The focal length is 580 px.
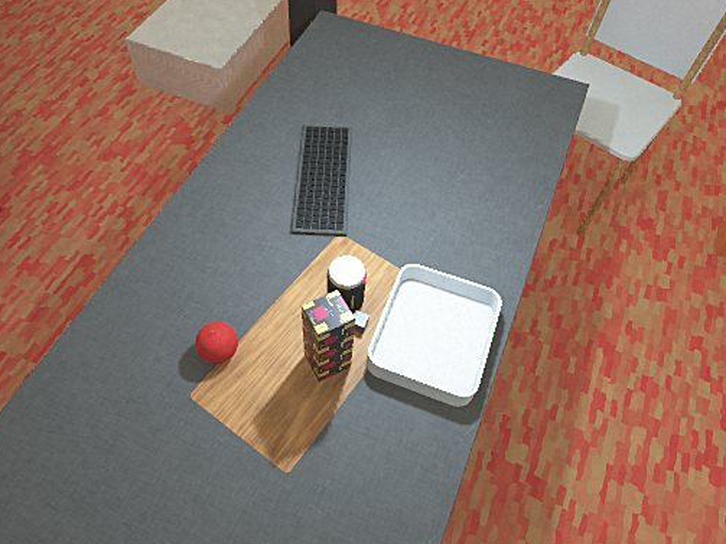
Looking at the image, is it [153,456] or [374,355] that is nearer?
[153,456]

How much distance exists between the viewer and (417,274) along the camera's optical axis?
4.185 ft

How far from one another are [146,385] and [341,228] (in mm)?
549

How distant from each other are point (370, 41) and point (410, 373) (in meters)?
1.09

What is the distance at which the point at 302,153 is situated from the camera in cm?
147.1

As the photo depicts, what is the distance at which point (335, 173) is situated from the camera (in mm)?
1435

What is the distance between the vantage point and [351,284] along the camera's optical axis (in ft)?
3.73

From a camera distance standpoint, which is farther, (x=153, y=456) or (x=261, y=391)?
(x=261, y=391)

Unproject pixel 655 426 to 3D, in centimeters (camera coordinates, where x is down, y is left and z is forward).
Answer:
(51.4, -97.1, 198.0)

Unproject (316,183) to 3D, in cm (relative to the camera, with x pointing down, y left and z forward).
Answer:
(-21.7, 11.5, 141.3)

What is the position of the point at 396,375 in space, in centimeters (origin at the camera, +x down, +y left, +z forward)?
(20.2, -6.3, 112.3)

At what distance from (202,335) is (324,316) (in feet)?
0.89

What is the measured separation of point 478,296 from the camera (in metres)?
1.26

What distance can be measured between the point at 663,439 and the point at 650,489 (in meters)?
0.18

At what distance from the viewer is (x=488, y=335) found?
1.20m

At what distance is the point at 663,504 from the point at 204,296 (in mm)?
1558

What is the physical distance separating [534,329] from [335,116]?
1113mm

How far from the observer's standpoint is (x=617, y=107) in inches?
84.96

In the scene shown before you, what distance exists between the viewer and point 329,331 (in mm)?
985

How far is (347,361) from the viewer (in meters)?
1.14
